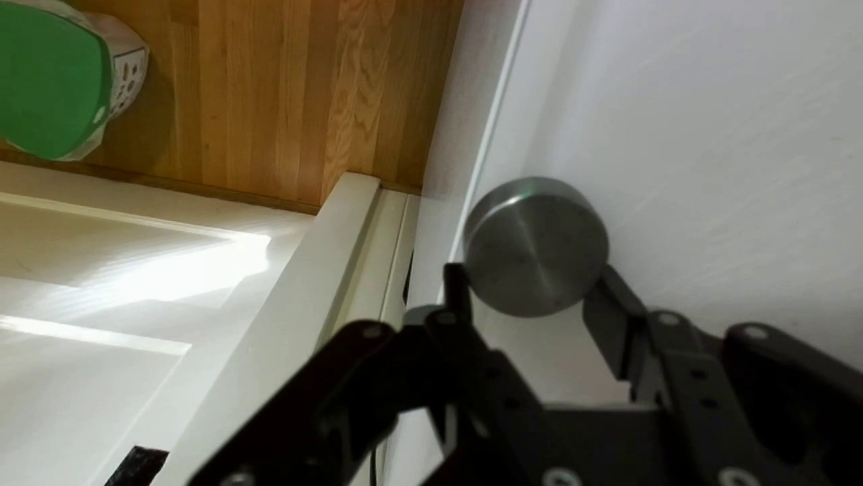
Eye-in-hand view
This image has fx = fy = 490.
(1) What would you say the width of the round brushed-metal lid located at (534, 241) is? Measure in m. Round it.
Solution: roughly 0.04 m
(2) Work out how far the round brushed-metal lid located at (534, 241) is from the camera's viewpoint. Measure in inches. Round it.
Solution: roughly 6 in
